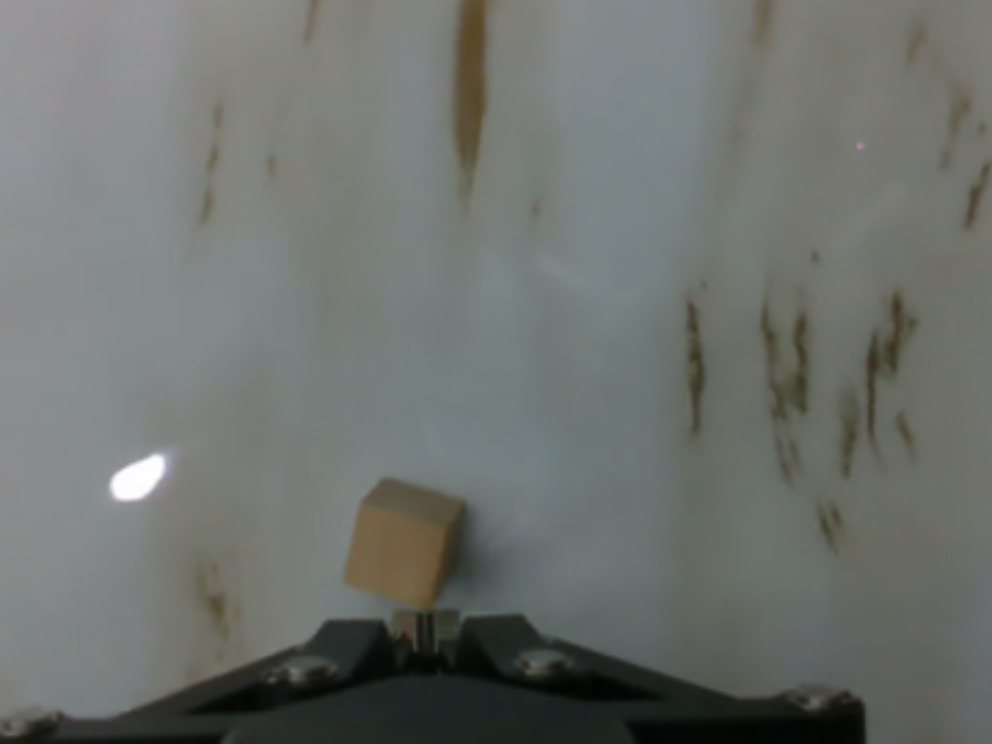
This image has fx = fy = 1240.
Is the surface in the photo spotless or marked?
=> The surface is marked with brownish streaks and smudges.
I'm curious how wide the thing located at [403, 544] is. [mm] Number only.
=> 22
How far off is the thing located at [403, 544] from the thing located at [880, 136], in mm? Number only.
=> 127
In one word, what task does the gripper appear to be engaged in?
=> Grasping
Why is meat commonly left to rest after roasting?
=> Resting allows the juices to redistribute, so that the meat remains moist when it is carved.
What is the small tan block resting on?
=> The tan block is resting on a pale, streaked surface.
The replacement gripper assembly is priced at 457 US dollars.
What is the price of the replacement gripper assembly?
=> 457 US dollars
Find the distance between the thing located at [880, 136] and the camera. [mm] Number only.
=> 247
